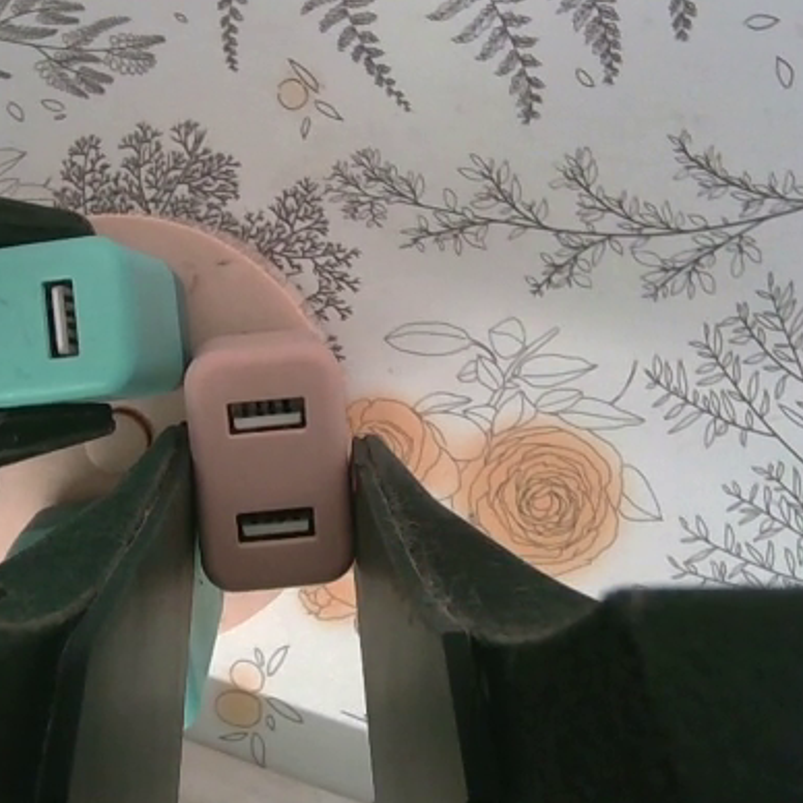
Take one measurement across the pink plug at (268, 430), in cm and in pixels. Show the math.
Actual size: about 4.2 cm
Endpoints: (260, 333), (282, 586)
Size in pixels = sqrt((282 - 260)^2 + (586 - 333)^2) = 254 px
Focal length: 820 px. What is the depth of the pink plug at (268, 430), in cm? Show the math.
Distance from the camera = focal length * actual size / size in pixels = 820 * 4.2 / 254 = 13.6 cm
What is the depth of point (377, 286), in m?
0.20
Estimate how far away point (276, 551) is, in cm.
13.3
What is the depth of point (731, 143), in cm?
18.4
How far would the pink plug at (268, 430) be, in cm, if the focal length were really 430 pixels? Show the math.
Distance from the camera = focal length * actual size / size in pixels = 430 * 4.2 / 254 = 7.1 cm
